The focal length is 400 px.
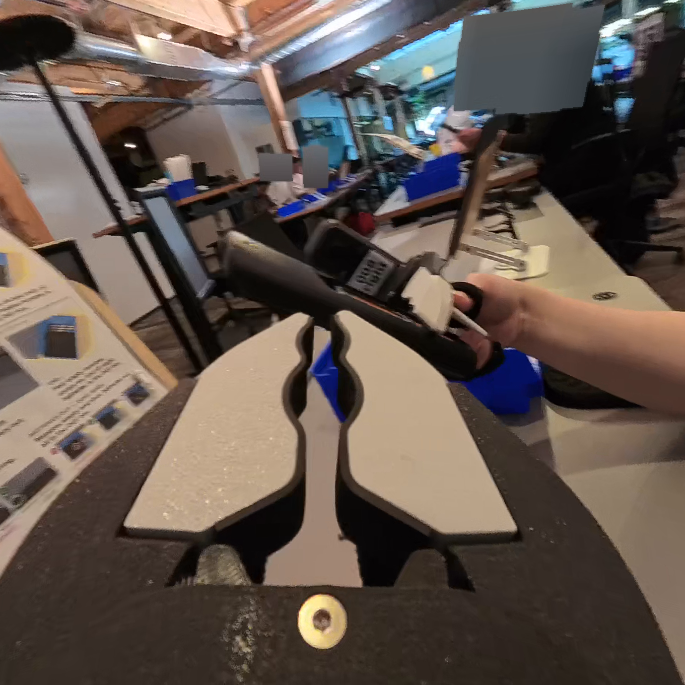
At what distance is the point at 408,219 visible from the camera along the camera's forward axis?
81.83 inches

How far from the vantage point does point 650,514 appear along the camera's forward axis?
0.356 m

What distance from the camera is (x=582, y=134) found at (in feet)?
5.963

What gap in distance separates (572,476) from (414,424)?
0.407 metres

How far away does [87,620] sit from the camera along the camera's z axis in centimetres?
5.1

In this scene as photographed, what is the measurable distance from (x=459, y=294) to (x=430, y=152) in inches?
154.32

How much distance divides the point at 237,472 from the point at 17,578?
0.109 feet

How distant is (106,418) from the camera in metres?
0.407

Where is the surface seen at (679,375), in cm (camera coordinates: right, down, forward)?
(30.4, 2.9, 37.6)

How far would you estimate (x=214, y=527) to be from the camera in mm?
63

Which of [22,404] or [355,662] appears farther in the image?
[22,404]

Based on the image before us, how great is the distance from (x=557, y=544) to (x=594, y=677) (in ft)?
0.062

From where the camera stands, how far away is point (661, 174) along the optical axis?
186.3cm

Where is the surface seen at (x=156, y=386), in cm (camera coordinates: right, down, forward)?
(-22.4, 5.2, 46.8)

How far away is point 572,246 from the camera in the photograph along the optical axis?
3.497 ft

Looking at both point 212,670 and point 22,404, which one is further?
point 22,404

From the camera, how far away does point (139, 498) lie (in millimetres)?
66

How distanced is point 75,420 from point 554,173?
6.907ft

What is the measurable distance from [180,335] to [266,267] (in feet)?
6.973

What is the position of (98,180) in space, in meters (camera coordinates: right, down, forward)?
(-1.131, -0.747, 1.788)
